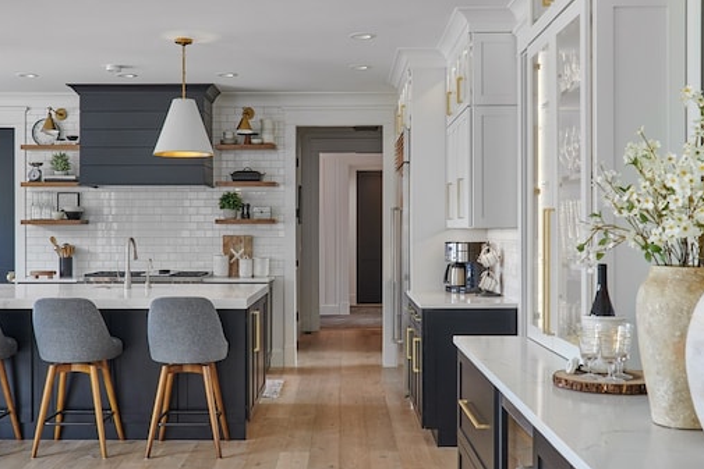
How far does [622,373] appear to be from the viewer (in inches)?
89.7

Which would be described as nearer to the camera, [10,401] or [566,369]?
[566,369]

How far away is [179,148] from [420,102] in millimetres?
1856

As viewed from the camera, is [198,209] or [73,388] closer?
[73,388]

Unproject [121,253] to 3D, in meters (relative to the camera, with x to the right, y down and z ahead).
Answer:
(-2.25, 0.19, 8.27)

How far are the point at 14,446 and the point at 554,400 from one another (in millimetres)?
3919

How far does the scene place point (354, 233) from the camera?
14.4 m

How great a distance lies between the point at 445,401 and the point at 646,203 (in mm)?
3405

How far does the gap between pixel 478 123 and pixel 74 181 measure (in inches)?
172

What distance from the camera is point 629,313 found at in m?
2.52

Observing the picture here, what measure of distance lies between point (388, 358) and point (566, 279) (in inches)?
212

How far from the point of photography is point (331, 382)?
7.22 m

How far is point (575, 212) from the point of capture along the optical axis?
2701 mm

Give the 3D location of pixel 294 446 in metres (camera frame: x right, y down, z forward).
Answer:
(-0.34, 1.27, 5.05)

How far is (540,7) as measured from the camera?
3.06 metres

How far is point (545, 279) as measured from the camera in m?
3.00

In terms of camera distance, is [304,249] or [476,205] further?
[304,249]

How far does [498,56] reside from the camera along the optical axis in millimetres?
5244

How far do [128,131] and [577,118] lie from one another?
18.9ft

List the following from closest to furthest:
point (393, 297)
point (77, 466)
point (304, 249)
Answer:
point (77, 466), point (393, 297), point (304, 249)

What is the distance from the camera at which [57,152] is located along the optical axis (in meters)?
8.24

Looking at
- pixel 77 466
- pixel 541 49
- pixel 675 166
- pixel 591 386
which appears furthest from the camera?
pixel 77 466

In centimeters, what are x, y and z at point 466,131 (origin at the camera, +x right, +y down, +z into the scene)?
(73, -66, 541)
